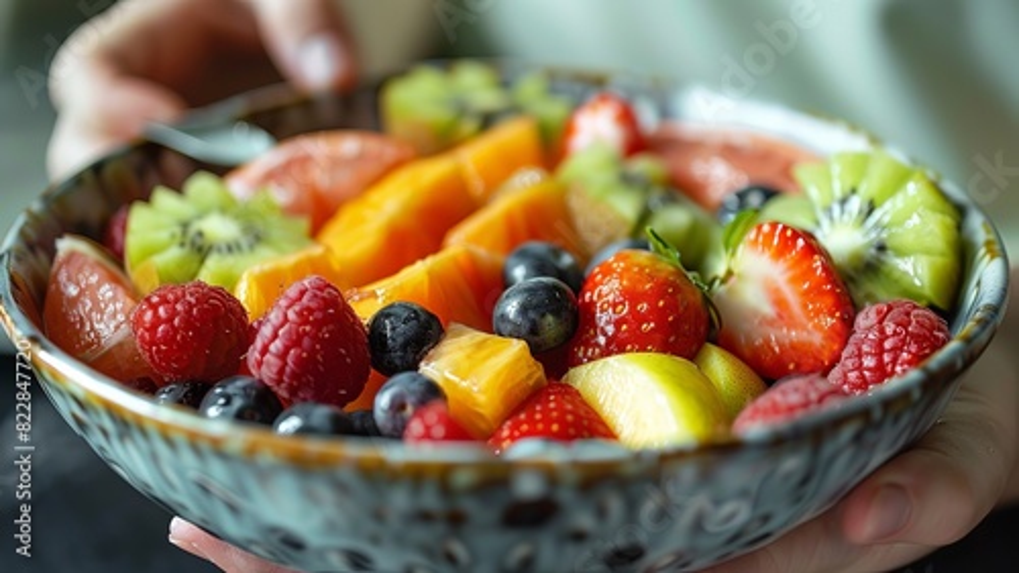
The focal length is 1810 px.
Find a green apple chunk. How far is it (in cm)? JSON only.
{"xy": [651, 400], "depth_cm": 32.8}
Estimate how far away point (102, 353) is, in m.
0.36
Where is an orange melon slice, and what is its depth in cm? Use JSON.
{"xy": [441, 286], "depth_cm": 37.1}
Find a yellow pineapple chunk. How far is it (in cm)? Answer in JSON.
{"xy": [481, 376], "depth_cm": 33.3}
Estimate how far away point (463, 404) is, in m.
0.33
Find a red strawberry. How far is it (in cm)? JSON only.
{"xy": [783, 302], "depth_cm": 36.2}
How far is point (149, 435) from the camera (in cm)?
30.7
